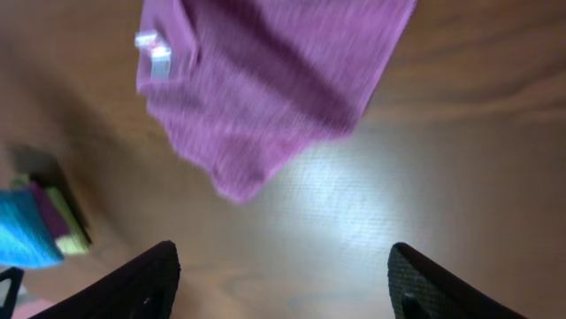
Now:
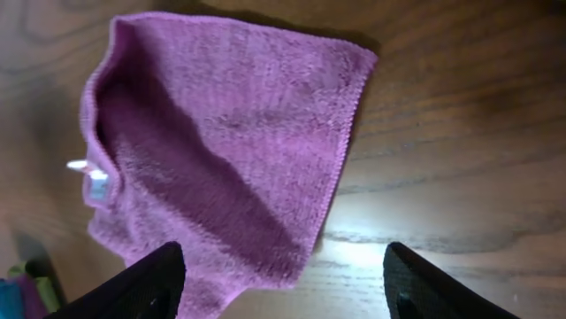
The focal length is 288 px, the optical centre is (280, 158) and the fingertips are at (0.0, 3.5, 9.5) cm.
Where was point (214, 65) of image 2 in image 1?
out of view
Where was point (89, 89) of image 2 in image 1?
out of view
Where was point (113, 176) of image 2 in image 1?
[190, 47]
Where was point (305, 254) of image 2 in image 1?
[358, 114]
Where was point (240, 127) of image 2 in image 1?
[312, 3]
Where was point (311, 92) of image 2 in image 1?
out of view
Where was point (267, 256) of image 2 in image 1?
[329, 114]
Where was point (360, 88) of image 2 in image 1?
out of view
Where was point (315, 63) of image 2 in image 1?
out of view
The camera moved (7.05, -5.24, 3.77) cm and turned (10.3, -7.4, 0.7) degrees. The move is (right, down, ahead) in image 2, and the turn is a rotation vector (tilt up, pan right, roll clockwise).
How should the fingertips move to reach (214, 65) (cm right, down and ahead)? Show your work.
Same point in image 1: out of view, so can't triangulate
Depth by eye ≈ 17.1 cm
Right of the camera = (x − centre x) × depth ÷ focal length = (214 − 280) × 17.1 ÷ 288 = -3.9 cm
Down from the camera = (y − centre y) × depth ÷ focal length = (65 − 158) × 17.1 ÷ 288 = -5.5 cm
From the fingertips = (right, down, depth) − fingertips = (-3.9, -5.5, 17.1) − (0.0, 3.5, 9.5) = (-3.9, -9.0, 7.6) cm
If I closed now, would that point be between the fingertips? no
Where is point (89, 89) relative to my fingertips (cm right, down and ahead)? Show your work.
Same point in image 1: out of view, so can't triangulate
Depth by eye ≈ 17.0 cm
Right of the camera = (x − centre x) × depth ÷ focal length = (89 − 280) × 17.0 ÷ 288 = -11.3 cm
Down from the camera = (y − centre y) × depth ÷ focal length = (89 − 158) × 17.0 ÷ 288 = -4.1 cm
From the fingertips = (right, down, depth) − fingertips = (-11.3, -4.1, 17.0) − (0.0, 3.5, 9.5) = (-11.3, -7.6, 7.5) cm
If I closed now, would that point be between the fingertips? no
